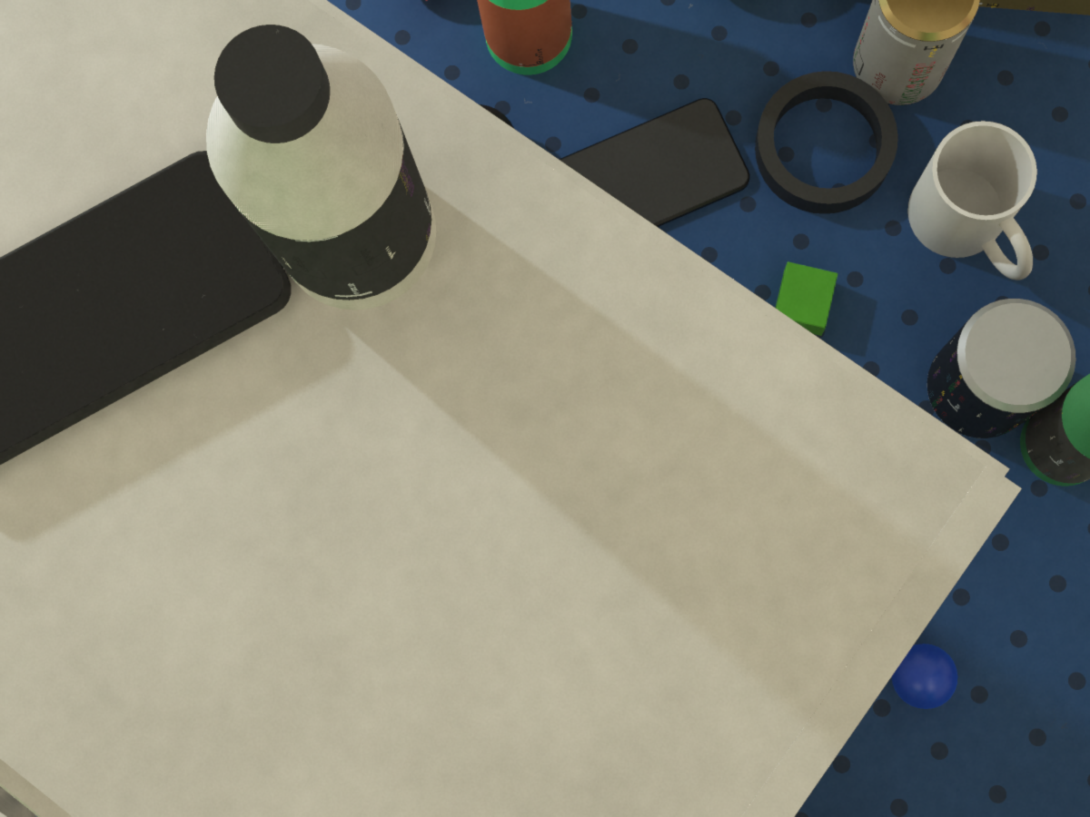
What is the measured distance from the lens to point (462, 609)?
559 millimetres

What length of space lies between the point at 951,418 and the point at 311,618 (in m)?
0.635

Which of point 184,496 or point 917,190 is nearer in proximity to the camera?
point 184,496

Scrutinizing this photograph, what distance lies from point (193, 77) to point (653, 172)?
1.904 feet

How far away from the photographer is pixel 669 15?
3.831 feet

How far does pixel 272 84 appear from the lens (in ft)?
1.430

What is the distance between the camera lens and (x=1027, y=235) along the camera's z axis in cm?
112.5

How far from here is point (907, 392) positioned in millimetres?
1109

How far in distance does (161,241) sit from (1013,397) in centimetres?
60.3

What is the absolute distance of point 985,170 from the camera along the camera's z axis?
1.118 meters

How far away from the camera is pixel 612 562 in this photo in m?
0.559

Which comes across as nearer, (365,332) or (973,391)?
(365,332)

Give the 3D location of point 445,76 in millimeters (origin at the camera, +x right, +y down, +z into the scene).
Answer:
(-73, -245, 1168)

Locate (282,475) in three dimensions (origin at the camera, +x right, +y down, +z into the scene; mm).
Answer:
(-94, 24, 570)

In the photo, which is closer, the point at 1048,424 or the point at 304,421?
the point at 304,421

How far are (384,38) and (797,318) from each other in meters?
0.371

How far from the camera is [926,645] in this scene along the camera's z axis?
3.441 feet
